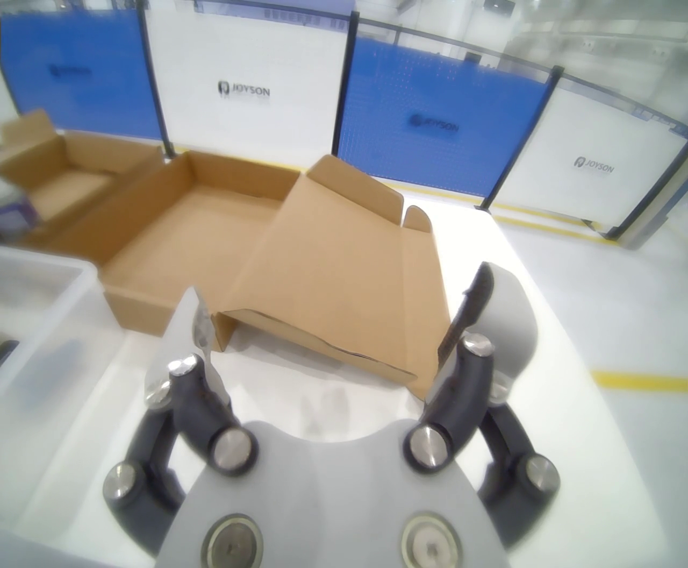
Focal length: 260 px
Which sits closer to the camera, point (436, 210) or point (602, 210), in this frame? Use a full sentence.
Between point (436, 210) and point (602, 210), the one more in the foreground is point (436, 210).
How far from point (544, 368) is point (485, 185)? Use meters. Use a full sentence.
Measured in 3D, the distance from point (485, 185) to point (544, 368) is 2.58 m.
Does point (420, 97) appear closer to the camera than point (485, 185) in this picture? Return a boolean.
true
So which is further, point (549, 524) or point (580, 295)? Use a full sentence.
Given point (549, 524) and point (580, 295), the farther one from the lens is point (580, 295).
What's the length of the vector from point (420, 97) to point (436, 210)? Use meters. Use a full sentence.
A straight line from point (420, 97) to point (436, 210) would be 1.87 m long.
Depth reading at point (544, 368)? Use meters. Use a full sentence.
The camera is separated from point (544, 368) by 0.32 m.
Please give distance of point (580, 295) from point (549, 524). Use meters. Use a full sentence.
Going straight from point (580, 295) to point (549, 524) covers 2.38 m.
